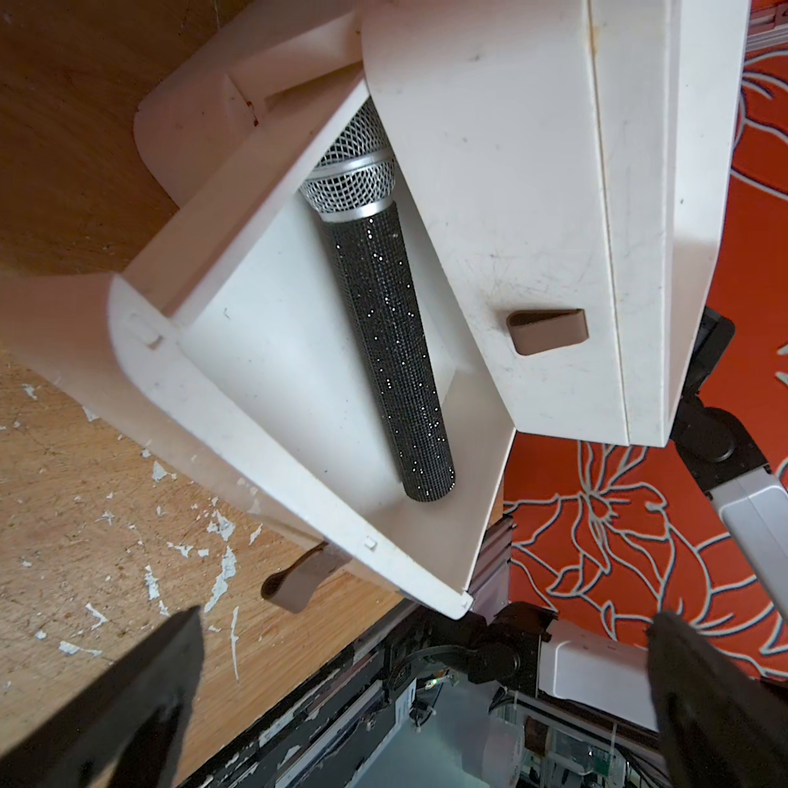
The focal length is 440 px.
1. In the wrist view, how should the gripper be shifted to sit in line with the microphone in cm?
left 3.1, then up 7.1
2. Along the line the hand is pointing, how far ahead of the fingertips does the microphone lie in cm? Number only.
14.9
